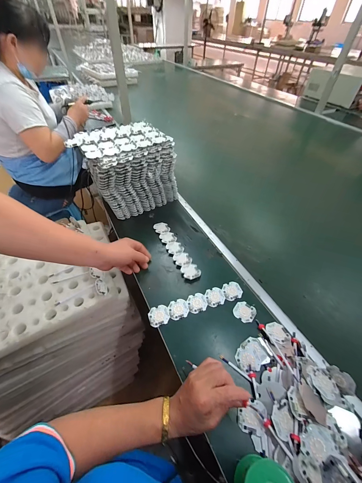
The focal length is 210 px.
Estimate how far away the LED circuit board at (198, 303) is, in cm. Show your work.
Opposite edges: (191, 295), (197, 313)
Real size ≈ 4.7 cm
Size in the image = sqrt((197 - 191)^2 + (313 - 295)^2) = 19 px
Distance = focal length * real size / size in the image = 210 * 4.7 / 19 = 51.9 cm
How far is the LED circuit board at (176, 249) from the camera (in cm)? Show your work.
Opposite edges: (165, 248), (184, 248)
Real size ≈ 5.5 cm
Size in the image = 184 - 165 = 19 px
Distance = focal length * real size / size in the image = 210 * 5.5 / 19 = 60.8 cm
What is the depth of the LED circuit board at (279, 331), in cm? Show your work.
Opposite edges: (267, 323), (283, 344)
Real size ≈ 5.7 cm
Size in the image = sqrt((283 - 267)^2 + (344 - 323)^2) = 26 px
Distance = focal length * real size / size in the image = 210 * 5.7 / 26 = 46.0 cm
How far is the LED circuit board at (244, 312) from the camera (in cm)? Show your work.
Opposite edges: (234, 306), (254, 318)
Real size ≈ 5.6 cm
Size in the image = sqrt((254 - 234)^2 + (318 - 306)^2) = 23 px
Distance = focal length * real size / size in the image = 210 * 5.6 / 23 = 51.1 cm
